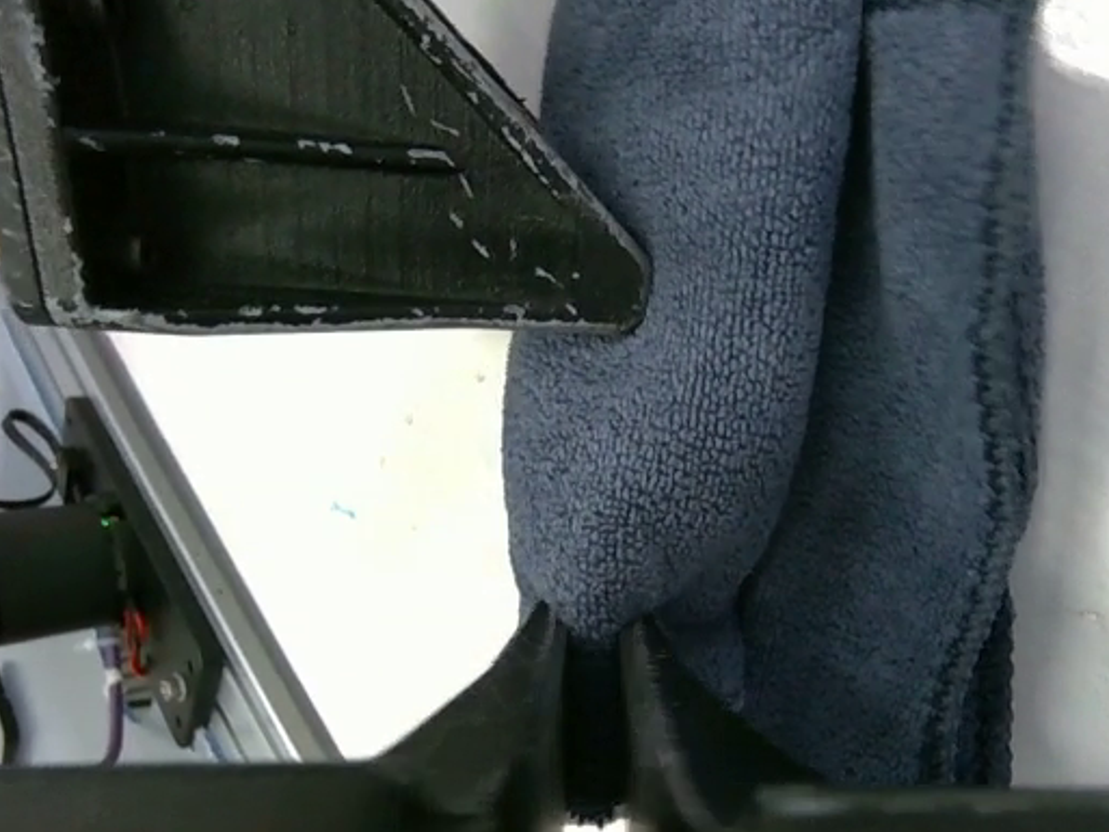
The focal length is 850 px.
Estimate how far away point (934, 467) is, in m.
0.135
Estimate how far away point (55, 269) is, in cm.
10.8
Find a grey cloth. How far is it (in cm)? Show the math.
Location: (785, 474)
Edge pixels: (511, 364), (1036, 391)
Size in pixels = √((1036 - 511)² + (391 - 364)²) = 526 px
Actual size ≈ 8.3 cm
Distance from the camera = focal length · actual size / size in pixels = 850 · 8.3 / 526 = 13.4 cm
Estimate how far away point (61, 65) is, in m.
0.101
